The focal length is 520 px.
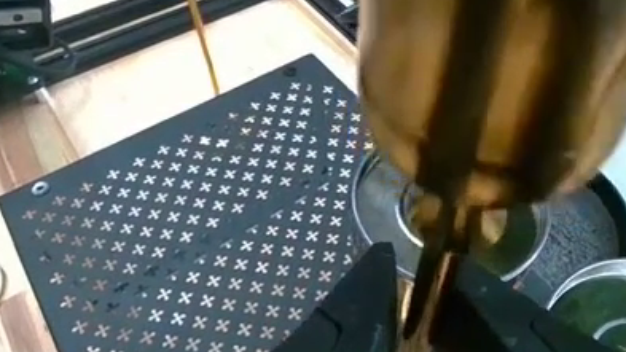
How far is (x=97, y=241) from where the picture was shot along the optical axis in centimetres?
29.6

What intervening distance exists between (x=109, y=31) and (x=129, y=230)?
1.270ft

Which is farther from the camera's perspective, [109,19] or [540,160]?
[109,19]

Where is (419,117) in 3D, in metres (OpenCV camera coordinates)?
(0.014, -0.008, 0.066)

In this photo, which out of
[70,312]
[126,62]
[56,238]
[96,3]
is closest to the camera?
[70,312]

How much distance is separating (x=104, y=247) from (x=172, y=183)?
2.02 inches

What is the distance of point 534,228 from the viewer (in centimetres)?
18.3

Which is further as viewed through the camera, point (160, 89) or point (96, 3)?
point (96, 3)

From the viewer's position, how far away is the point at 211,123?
345 millimetres

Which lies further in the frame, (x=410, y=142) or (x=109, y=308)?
(x=109, y=308)

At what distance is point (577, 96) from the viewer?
58 millimetres

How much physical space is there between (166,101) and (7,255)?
0.20 m

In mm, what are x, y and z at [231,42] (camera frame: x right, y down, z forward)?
(-91, -153, 604)

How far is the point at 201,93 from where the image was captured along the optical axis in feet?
1.83

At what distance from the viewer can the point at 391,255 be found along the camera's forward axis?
0.315 feet

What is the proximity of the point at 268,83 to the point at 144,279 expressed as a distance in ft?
0.51

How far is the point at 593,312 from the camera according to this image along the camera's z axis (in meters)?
0.17

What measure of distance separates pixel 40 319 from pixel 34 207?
5.83 inches

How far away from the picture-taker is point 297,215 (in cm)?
29.9

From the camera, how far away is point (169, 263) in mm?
284

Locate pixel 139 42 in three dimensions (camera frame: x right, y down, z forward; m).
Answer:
(-0.191, -0.150, 0.599)

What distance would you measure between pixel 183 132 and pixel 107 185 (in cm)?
5.6

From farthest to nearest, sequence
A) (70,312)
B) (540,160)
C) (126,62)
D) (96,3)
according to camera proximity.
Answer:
(96,3)
(126,62)
(70,312)
(540,160)
